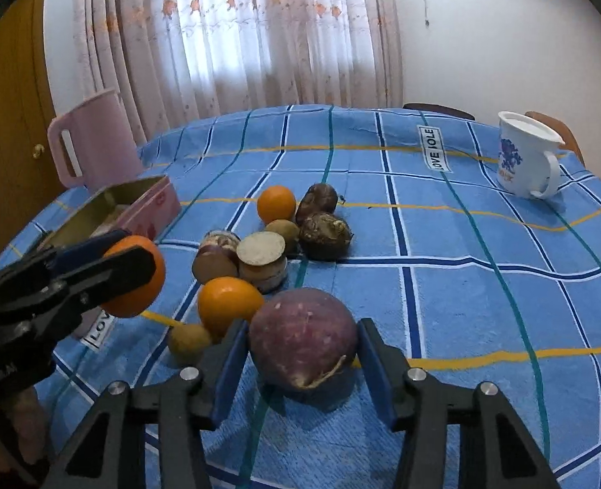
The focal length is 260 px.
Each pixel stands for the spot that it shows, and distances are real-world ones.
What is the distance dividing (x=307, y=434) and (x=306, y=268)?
0.114 metres

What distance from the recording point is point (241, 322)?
11.0 centimetres

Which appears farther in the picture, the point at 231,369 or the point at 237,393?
the point at 237,393

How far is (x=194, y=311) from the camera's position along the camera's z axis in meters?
0.164

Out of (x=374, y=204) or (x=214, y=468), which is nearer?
(x=214, y=468)

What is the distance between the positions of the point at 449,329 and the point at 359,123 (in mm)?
334

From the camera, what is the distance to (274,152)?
1.281 ft

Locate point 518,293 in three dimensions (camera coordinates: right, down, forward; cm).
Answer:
(15.6, 3.3, 13.2)

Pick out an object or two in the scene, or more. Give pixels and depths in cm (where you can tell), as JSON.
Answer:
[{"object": "round purple fruit", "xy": [304, 338], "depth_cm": 9.4}, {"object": "pink jug", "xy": [92, 136]}, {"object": "small yellowish fruit", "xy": [189, 341], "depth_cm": 12.4}, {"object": "white mug", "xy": [524, 162]}]

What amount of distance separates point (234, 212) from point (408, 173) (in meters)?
0.213

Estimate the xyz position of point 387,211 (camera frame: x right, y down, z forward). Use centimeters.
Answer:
(8.1, -3.1, 22.9)

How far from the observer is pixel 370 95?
1.775 metres

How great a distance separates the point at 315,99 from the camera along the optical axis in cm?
145.9

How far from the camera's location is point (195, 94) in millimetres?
979

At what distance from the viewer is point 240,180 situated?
0.326 metres

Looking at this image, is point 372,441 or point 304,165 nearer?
point 372,441

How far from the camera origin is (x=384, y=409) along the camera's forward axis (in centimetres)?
6.6

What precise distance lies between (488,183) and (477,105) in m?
2.219
